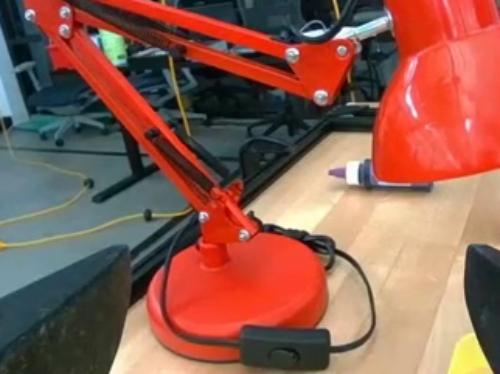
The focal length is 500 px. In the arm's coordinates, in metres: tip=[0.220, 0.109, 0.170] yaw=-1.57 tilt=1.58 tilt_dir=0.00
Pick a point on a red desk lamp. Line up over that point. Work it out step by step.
Red desk lamp: at (238, 301)
Going straight down, the gripper lands: below the picture
Gap right in the picture ≈ -0.043 m
Gap up in the picture ≈ 0.225 m
Picture right, in the arm's axes = (cos(yaw), sin(yaw)) = (cos(-1.57), sin(-1.57)) = (0.001, -1.000)
Picture up, in the arm's axes = (-sin(yaw), cos(yaw)) = (1.000, 0.001)
Move = gap right × picture right + gap up × picture up = -0.043 × (0.001, -1.000) + 0.225 × (1.000, 0.001) = (0.225, 0.043) m
Goal = tip + move = (0.220, 0.109) + (0.225, 0.043) = (0.445, 0.152) m
Distance to move = √(0.225² + 0.043²) = 0.229 m
Lined up to begin with (within 0.02 m)? 0.229 ≥ 0.02, so no
